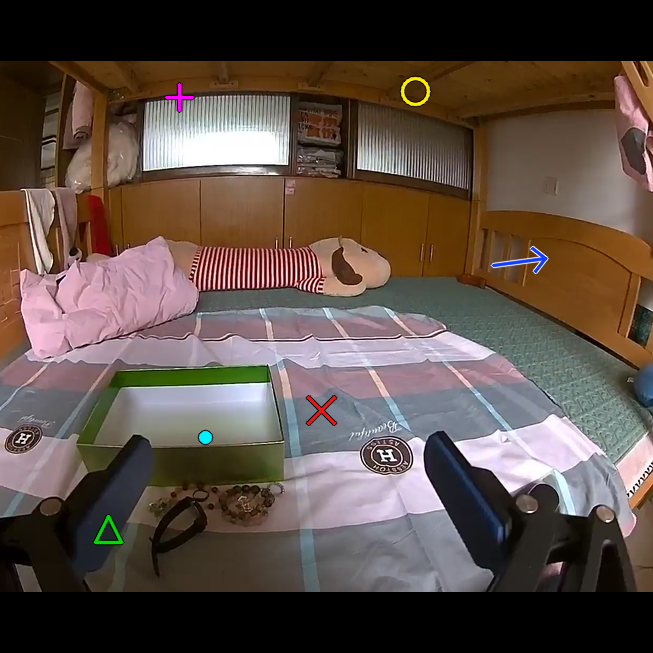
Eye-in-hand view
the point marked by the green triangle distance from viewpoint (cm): 6.3
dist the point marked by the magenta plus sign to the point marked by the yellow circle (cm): 111.7
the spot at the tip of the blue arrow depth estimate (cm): 120.3
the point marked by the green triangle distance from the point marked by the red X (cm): 49.7
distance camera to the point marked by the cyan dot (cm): 45.3
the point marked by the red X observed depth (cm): 55.0
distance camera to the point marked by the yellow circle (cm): 123.5
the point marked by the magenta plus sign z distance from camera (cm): 114.6
